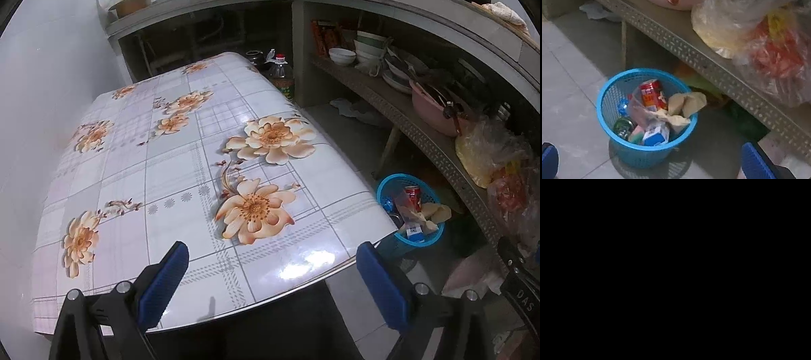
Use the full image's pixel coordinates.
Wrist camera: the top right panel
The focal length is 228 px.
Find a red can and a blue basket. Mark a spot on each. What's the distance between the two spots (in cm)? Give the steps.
Red can: pixel (653, 93), depth ≈ 58.6 cm
Blue basket: pixel (607, 106), depth ≈ 58.5 cm
Offset in the image plane ≈ 12.2 cm
Depth offset = 58.6 - 58.5 = 0.1 cm
Straight-line distance = √(offset in the image plane² + depth offset²) = √(12.2² + 0.1²) = 12.2 cm
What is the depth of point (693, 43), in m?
0.489
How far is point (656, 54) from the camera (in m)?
0.975
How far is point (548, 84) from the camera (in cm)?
82.8
